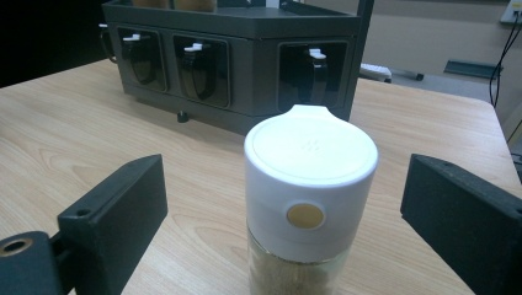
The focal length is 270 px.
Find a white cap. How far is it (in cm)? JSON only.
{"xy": [310, 154], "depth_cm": 11.3}
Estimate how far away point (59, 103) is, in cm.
45.9
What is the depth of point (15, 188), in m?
0.281
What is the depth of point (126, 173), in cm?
7.9
